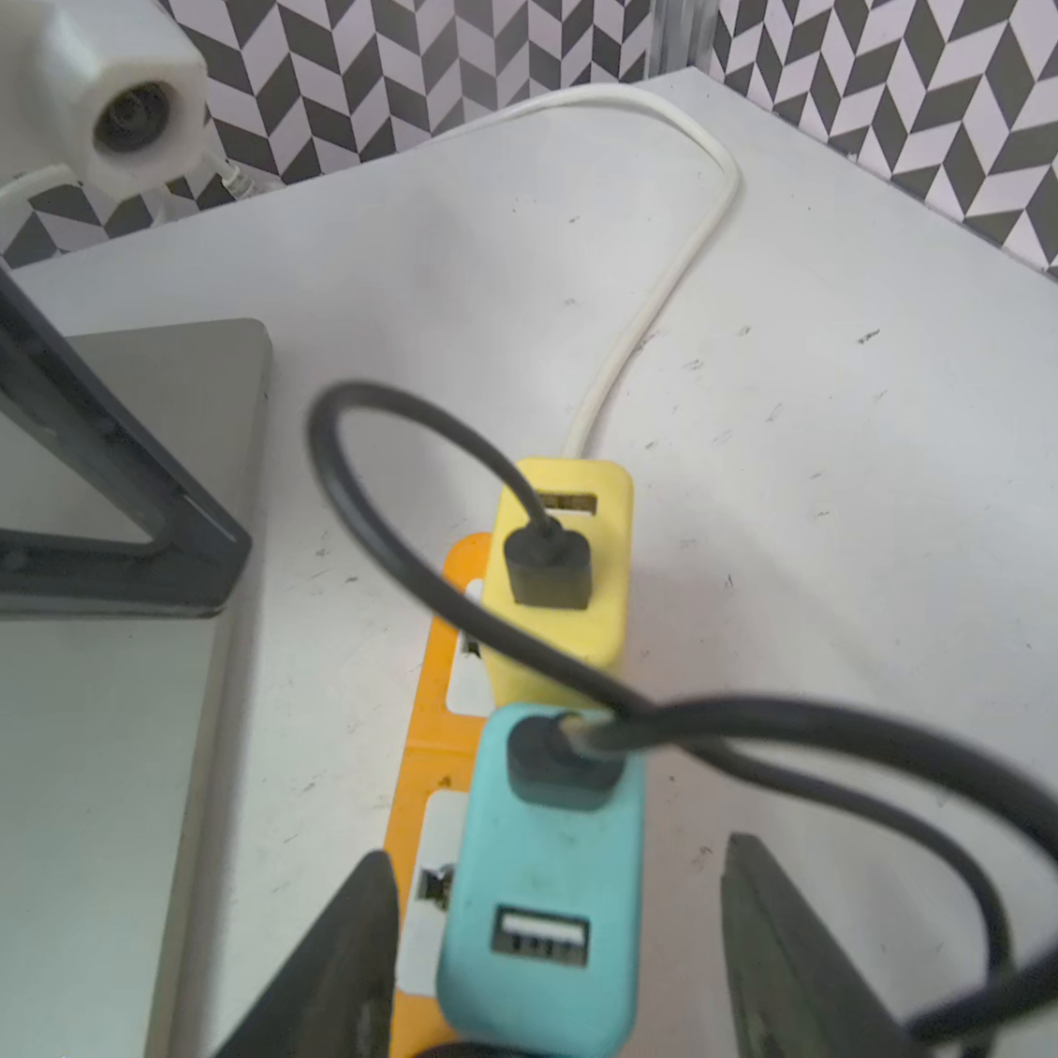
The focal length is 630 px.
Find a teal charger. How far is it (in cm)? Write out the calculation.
Position in the image: (547, 884)
Edge pixels: (455, 866), (641, 895)
Apparent size = √((641 − 455)² + (895 − 866)²) = 188 px
Actual size ≈ 2.4 cm
Distance from the camera = focal length × actual size / apparent size = 630 × 2.4 / 188 = 8.0 cm
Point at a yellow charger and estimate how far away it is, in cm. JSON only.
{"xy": [584, 490], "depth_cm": 11.7}
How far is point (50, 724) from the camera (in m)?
0.17
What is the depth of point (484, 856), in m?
0.08
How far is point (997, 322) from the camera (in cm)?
29.5
